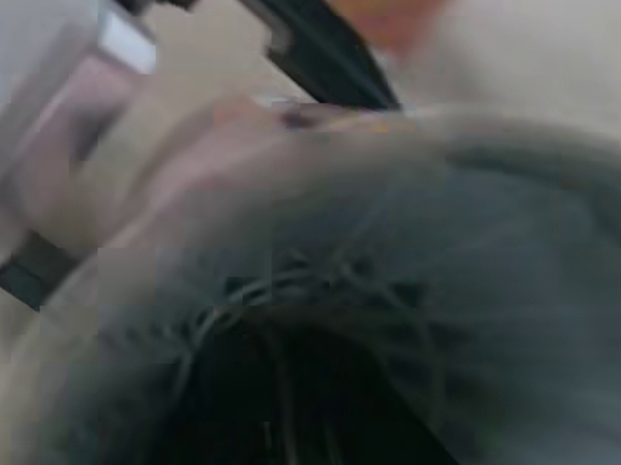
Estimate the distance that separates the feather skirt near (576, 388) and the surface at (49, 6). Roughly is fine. 76mm
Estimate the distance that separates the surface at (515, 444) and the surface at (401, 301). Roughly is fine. 26mm
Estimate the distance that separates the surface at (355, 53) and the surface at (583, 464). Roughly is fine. 104mm
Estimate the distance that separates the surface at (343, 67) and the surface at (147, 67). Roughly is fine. 76mm
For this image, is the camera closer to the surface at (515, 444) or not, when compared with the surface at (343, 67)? Yes
